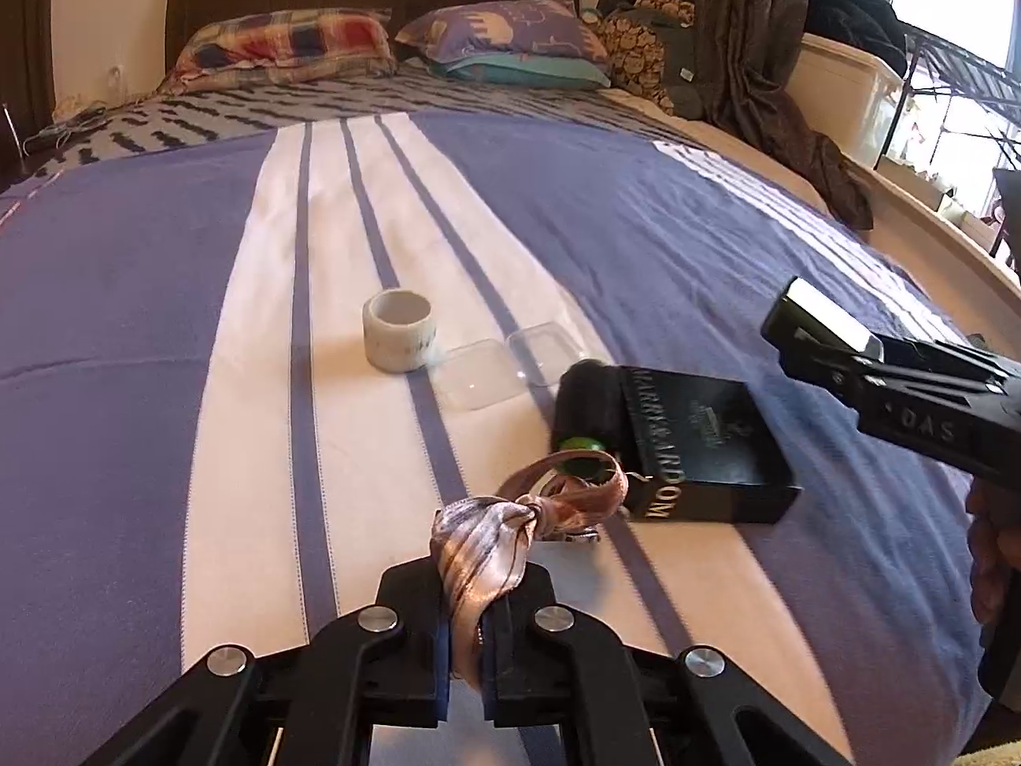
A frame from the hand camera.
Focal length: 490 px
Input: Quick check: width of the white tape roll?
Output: I'd put it at 3.2 centimetres.
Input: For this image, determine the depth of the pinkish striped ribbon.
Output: The camera is 9.7 centimetres from the pinkish striped ribbon.
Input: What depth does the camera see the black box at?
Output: Roughly 16.9 centimetres from the viewpoint.
